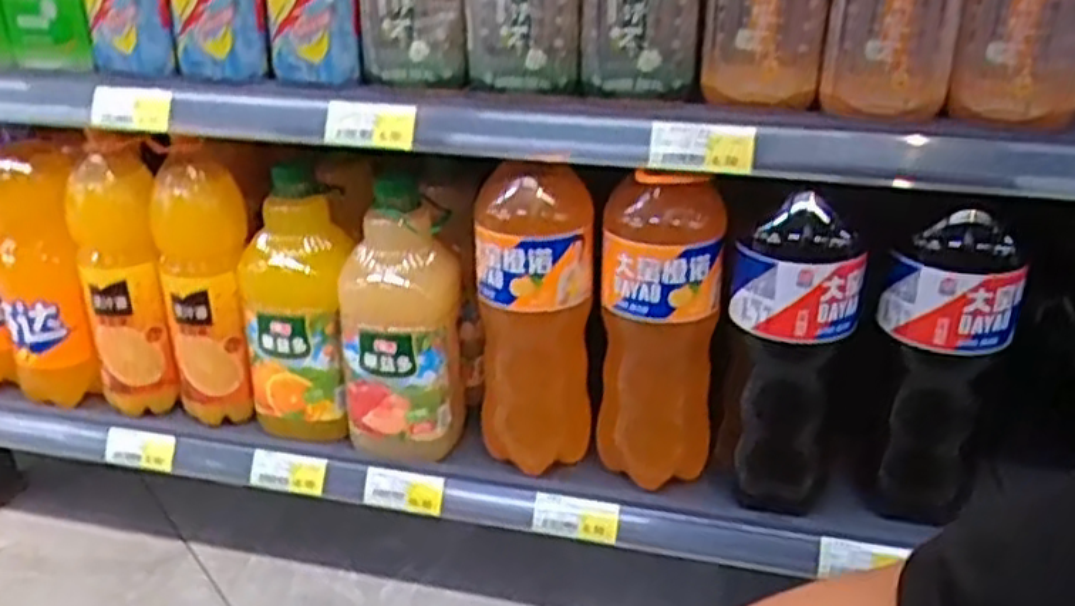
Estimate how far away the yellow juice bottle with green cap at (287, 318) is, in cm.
96.2
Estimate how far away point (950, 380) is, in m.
0.778
